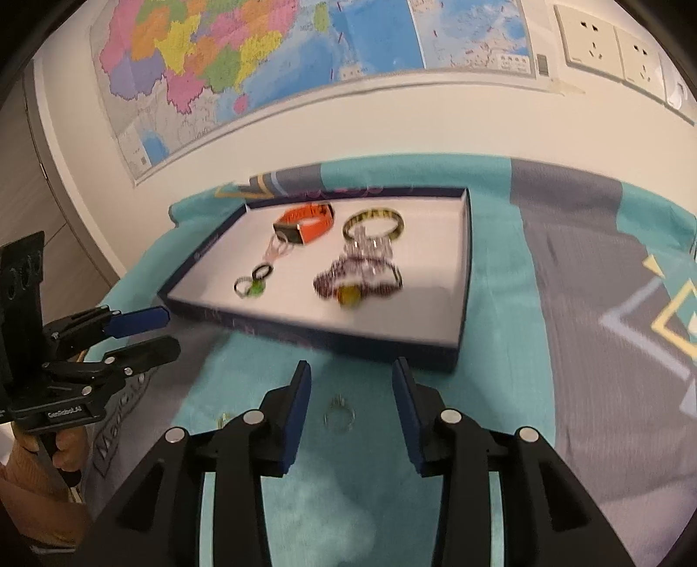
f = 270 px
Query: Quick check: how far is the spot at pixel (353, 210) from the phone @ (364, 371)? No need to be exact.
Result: No phone in view, so I can't say.
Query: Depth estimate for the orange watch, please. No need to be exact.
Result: I'd estimate 10 in.
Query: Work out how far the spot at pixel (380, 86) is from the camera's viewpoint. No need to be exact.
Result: Somewhere near 10 in.
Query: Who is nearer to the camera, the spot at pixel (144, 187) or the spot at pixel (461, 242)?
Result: The spot at pixel (461, 242) is nearer.
